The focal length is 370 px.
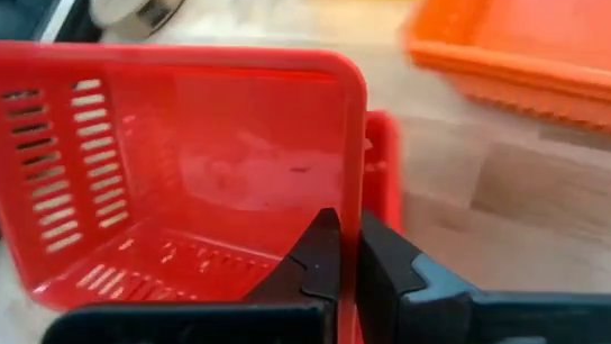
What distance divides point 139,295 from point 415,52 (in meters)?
0.158

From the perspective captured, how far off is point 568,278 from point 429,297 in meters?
0.137

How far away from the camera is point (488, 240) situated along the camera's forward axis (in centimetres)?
17.7

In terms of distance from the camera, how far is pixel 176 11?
1.233ft

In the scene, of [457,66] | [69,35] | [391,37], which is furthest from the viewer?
[69,35]

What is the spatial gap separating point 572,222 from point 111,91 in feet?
0.723

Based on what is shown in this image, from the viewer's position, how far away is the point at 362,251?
8.3 cm

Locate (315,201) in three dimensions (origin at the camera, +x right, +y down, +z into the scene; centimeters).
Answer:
(0.4, 1.3, 16.0)

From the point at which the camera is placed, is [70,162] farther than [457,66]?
Yes

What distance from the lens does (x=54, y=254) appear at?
16.8 cm

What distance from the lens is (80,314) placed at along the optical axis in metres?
0.036

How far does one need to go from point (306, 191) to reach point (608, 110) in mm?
117

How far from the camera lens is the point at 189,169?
176 millimetres

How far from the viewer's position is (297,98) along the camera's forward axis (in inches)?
5.74

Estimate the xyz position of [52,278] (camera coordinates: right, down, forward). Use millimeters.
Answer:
(-116, 48, 168)

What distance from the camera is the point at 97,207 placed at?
7.08 inches

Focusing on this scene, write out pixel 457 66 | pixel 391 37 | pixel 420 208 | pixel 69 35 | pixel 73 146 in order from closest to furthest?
1. pixel 457 66
2. pixel 73 146
3. pixel 420 208
4. pixel 391 37
5. pixel 69 35

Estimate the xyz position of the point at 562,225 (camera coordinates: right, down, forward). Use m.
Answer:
(0.116, 0.024, 0.164)

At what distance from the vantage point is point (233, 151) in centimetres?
16.4

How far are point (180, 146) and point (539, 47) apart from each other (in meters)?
0.191

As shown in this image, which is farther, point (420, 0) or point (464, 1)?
point (464, 1)

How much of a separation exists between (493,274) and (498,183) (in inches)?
1.74

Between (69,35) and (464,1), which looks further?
(69,35)
